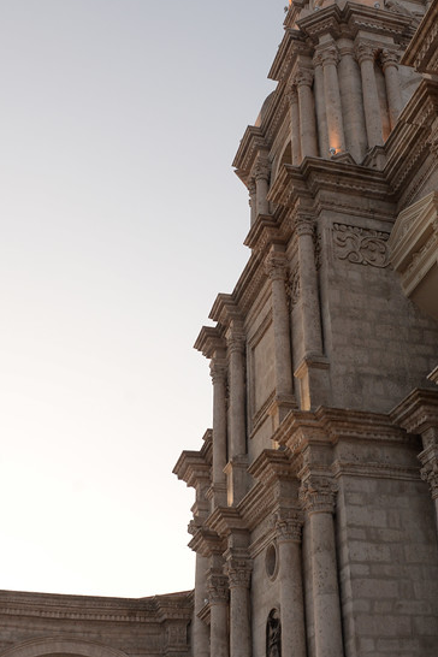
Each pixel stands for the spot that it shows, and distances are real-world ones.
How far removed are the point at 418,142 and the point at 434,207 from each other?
6.58 feet

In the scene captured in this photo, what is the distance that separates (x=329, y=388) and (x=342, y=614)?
428cm

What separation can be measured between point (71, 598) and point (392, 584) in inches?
764

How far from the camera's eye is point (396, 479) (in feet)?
57.5

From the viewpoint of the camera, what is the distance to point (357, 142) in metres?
23.6

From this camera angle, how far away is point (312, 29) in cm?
2569

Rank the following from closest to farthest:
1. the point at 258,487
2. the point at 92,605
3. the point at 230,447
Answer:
the point at 258,487 → the point at 230,447 → the point at 92,605

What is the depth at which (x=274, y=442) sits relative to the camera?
20013 mm

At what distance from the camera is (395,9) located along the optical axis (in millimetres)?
27312

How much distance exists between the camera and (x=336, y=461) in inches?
687

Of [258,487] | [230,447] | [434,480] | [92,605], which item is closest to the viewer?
[434,480]

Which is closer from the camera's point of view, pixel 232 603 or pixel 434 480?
pixel 434 480

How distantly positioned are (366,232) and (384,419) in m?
4.69

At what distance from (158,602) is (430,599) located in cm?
1866

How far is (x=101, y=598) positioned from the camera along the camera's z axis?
3381 centimetres

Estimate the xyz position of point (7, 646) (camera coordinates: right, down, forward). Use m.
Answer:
(-7.11, 10.75, 32.36)

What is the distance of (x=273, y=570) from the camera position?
766 inches

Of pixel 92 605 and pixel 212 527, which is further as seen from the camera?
pixel 92 605

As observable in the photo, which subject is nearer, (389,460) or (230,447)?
(389,460)

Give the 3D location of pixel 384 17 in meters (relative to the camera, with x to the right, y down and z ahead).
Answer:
(4.52, -8.50, 25.68)

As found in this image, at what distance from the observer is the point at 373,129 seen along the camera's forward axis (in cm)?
2367

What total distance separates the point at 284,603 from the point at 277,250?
787 centimetres

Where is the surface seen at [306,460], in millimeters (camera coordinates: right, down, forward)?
(1621, 2442, 17488)
